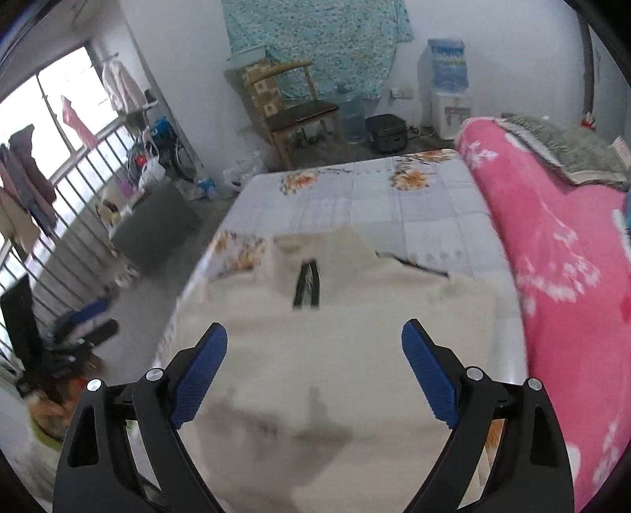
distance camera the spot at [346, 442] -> 20.1 cm
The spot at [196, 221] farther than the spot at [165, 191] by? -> 25.5 cm
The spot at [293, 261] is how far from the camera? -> 37.9 cm
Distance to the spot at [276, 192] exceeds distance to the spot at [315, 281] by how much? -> 22.6 cm
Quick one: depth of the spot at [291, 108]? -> 134.0 cm
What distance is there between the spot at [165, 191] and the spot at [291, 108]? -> 94.6 cm
